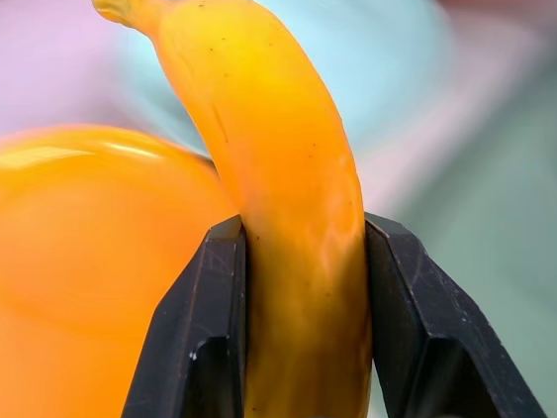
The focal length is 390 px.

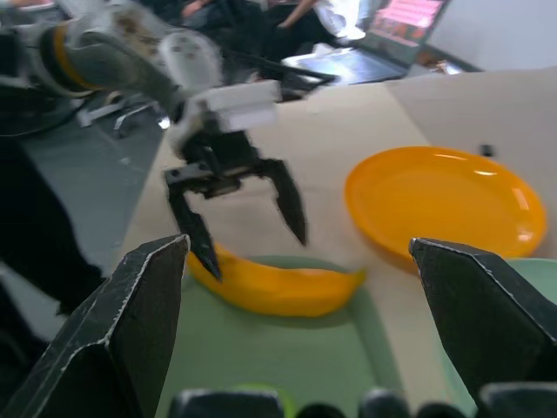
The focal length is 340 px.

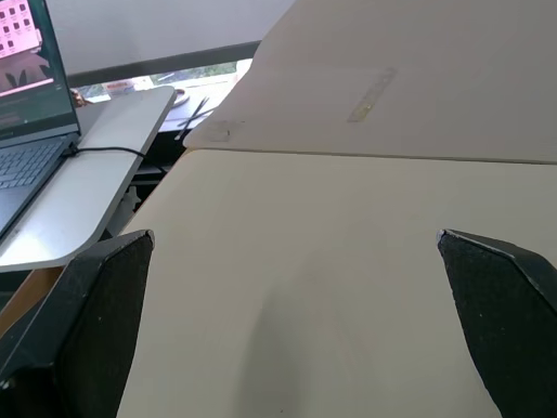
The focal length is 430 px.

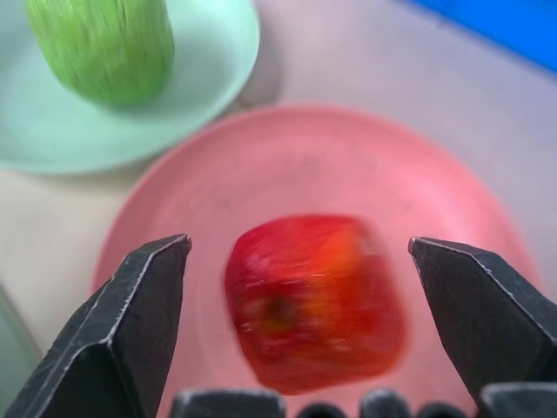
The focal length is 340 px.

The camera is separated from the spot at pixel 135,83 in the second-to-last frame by 0.795 m.
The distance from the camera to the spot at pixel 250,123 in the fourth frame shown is 0.189 m.
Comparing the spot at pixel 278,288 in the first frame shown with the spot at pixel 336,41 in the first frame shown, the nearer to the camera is the spot at pixel 278,288 in the first frame shown.
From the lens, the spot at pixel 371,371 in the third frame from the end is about 0.242 m away.
